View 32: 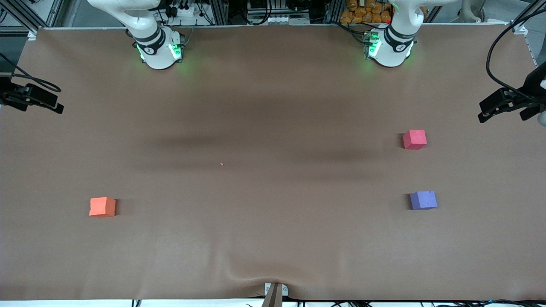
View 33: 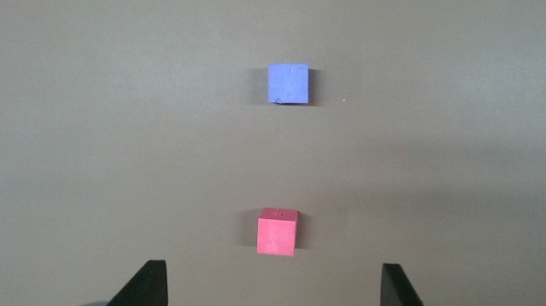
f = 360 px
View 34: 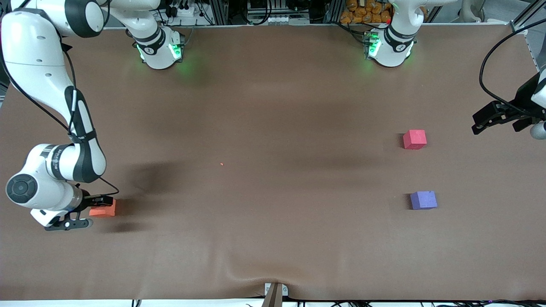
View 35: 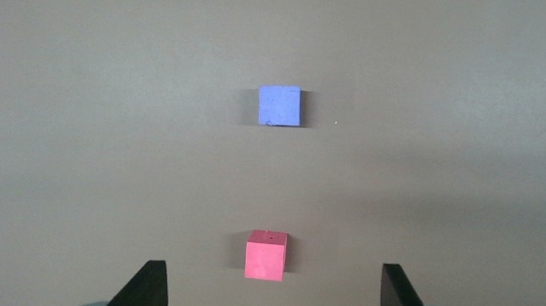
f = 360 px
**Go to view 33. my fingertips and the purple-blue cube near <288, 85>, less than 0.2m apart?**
no

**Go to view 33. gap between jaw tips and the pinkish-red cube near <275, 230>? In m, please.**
0.422

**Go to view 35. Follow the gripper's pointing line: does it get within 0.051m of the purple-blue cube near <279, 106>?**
no

